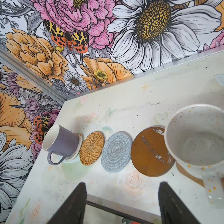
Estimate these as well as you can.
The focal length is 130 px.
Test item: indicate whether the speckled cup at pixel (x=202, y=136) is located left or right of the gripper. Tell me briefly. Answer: Right, that's it.
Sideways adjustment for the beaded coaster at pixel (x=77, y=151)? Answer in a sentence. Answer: I'd say 0.15 meters to the left.
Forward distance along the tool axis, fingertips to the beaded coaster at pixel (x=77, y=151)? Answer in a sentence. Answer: It's 0.29 meters.
